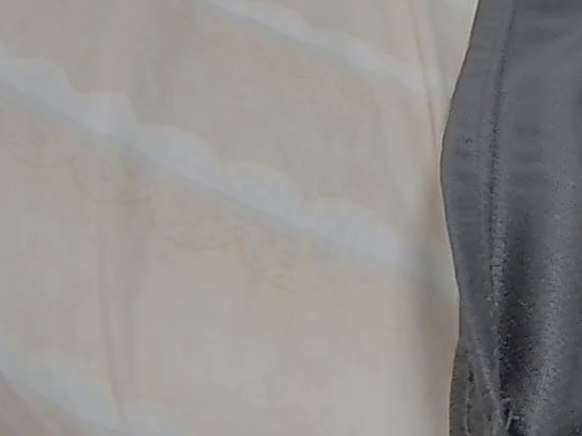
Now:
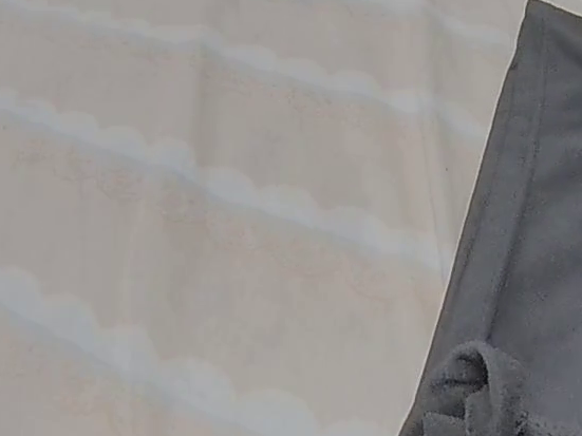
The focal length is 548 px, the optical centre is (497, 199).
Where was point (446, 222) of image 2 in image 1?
[430, 58]
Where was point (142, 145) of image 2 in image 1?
out of view
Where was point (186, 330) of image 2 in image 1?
[169, 103]
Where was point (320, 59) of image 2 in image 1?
out of view
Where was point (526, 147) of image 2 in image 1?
[502, 17]
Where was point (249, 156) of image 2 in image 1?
out of view
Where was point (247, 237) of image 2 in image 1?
[238, 36]
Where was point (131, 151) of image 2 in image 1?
out of view
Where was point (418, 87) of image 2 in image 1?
out of view
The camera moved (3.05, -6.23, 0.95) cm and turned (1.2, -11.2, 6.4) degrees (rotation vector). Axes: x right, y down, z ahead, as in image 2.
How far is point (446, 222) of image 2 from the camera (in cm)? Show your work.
Same point in image 1: (430, 58)
Lens distortion: small
Corrected for the turn = (430, 58) rotated by (-1.2, 11.2, -6.4) degrees = (523, 73)
Disparity in y = 73 − 222 = -149 px
Pixels from centre = 73 − 199 = -126 px
Depth = (focal length × move down − pixels from centre × move ahead) / disparity = (548 × (-6.23) − (-126) × 0.95) / (-149) = (-3414.04 − (-119.7)) / (-149) = -3294.34 / (-149) = 22.1 cm
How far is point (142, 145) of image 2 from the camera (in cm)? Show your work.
Same point in image 1: out of view, so can't triangulate
Depth by eye ≈ 21.4 cm
